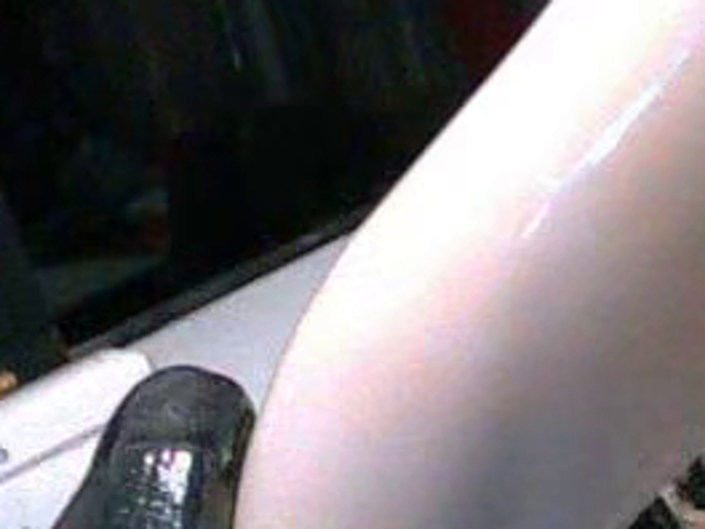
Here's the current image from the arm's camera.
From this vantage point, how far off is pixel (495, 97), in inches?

3in

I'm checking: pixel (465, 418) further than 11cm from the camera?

no

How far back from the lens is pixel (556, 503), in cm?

6cm

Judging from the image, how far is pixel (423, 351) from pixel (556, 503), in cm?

1cm

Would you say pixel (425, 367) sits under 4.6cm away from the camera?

no

